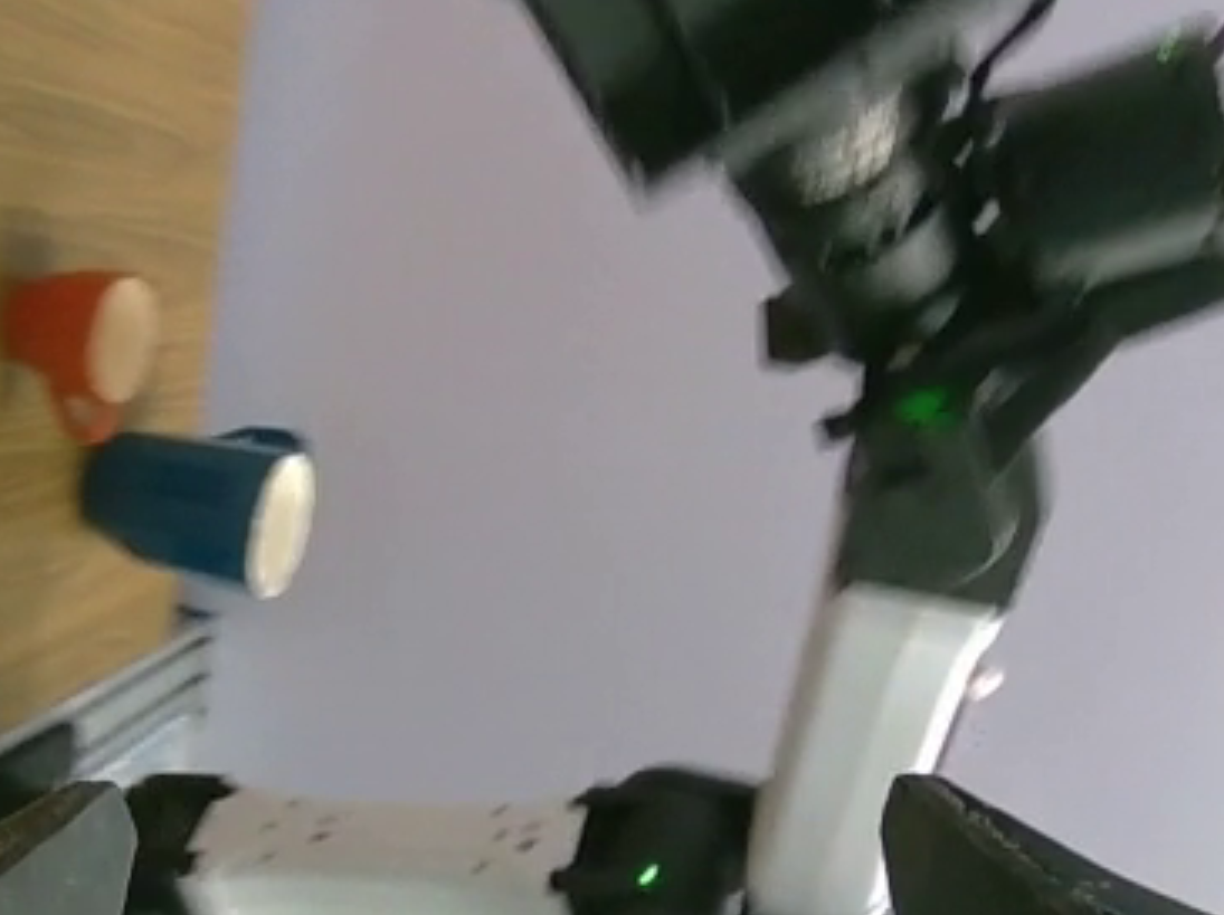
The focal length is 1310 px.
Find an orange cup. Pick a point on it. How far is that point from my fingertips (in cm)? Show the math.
Where the fingertips would meet: pixel (501, 792), depth ≈ 14.9 cm
Orange cup: pixel (78, 326), depth ≈ 61.2 cm
Forward = object depth - fingertip depth = 61.2 - 14.9 = 46.3 cm
Right of the fingertips ≈ -20.4 cm
Down from the fingertips ≈ -16.3 cm
Straight-line distance = √(forward² + right² + down²) = √(46.3² + (-20.4)² + (-16.3)²) = 53.2 cm
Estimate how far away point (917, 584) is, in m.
0.417
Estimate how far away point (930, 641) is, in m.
0.432
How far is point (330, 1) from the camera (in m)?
0.862
